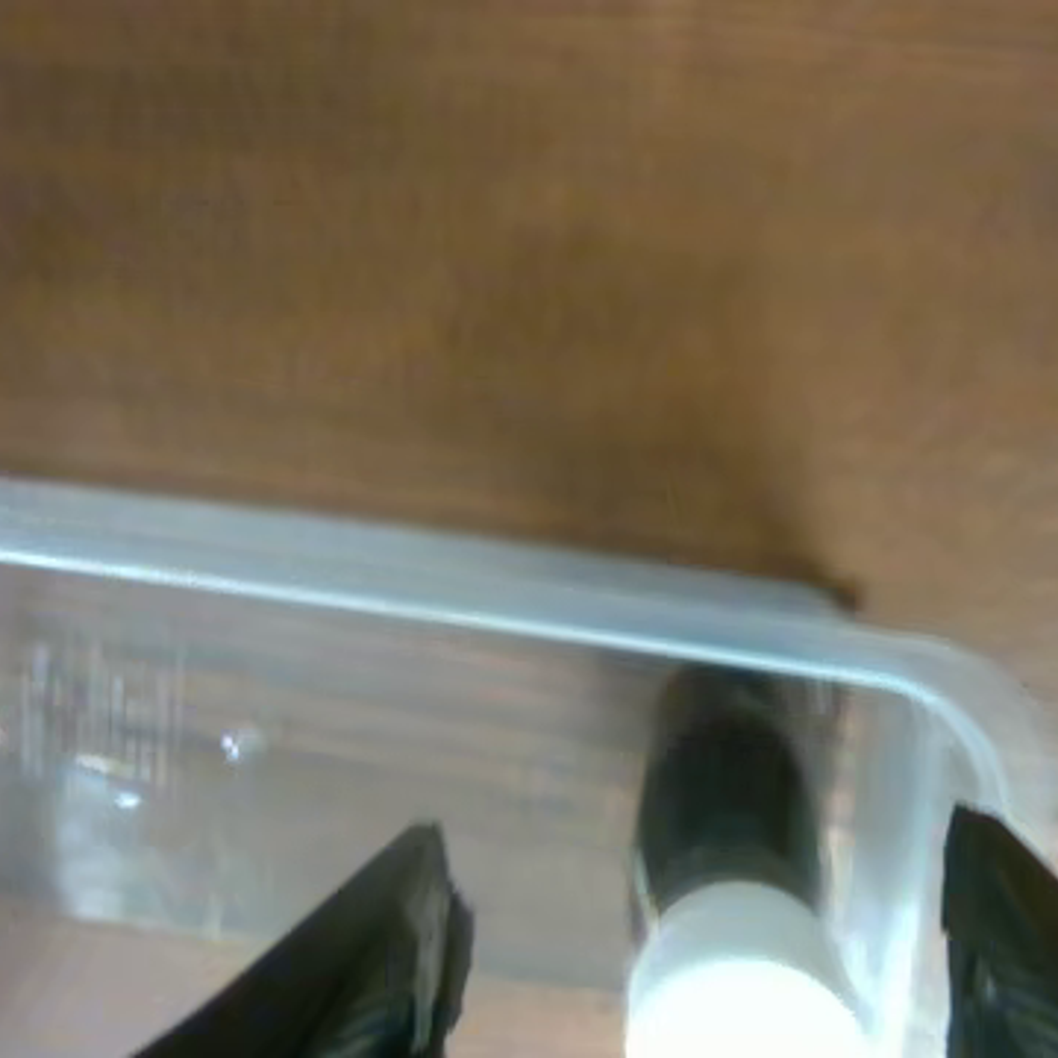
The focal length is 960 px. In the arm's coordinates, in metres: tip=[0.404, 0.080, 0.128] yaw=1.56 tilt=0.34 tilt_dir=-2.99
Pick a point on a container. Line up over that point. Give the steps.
Container: pixel (101, 703)
Going straight down, the gripper lands at: (694, 618)
Error right in the image ~ -0.153 m
Error up in the image ~ -0.025 m
Image right, in the arm's axes = (cos(yaw), sin(yaw)) = (cos(1.56), sin(1.56)) = (0.011, 1.000)
Image up, in the arm's axes = (-sin(yaw), cos(yaw)) = (-1.000, 0.011)
Move = error right * image right + error up * image up = -0.153 * (0.011, 1.000) + (-0.025) * (-1.000, 0.011) = (0.023, -0.153) m
New position = tip + move = (0.404, 0.080) + (0.023, -0.153) = (0.427, -0.073) m
Distance to move = sqrt(0.023**2 + (-0.153)**2) = 0.155 m
Lined up already (within 0.02 m)? 0.155 >= 0.02, so no
